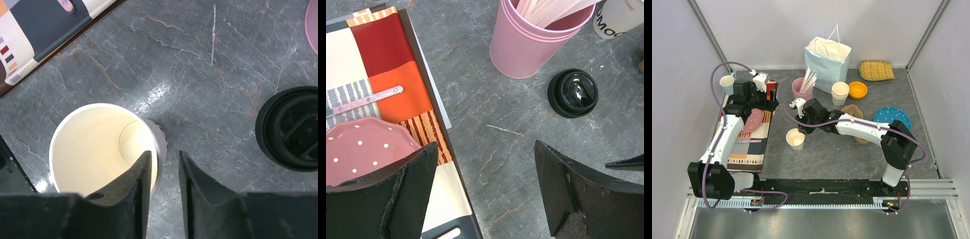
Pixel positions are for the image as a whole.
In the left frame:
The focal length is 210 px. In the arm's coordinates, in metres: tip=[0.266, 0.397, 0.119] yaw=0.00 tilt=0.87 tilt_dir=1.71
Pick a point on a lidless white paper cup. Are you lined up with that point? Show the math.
Lidless white paper cup: pixel (100, 151)
Going straight down, the gripper lands at: (180, 144)
Error right in the image ≈ -0.074 m
Error up in the image ≈ -0.003 m
Image right, in the arm's axes = (cos(yaw), sin(yaw)) = (cos(0.00), sin(0.00)) = (1.000, 0.000)
Image up, in the arm's axes = (-sin(yaw), cos(yaw)) = (0.000, 1.000)
Move = error right × image right + error up × image up = -0.074 × (1.000, 0.000) + (-0.003) × (0.000, 1.000) = (-0.074, -0.003) m
New position = tip + move = (0.266, 0.397) + (-0.074, -0.003) = (0.192, 0.394) m
Distance to move = √((-0.074)² + (-0.003)²) = 0.074 m
Lined up (within 0.02 m)? 0.074 ≥ 0.02, so no
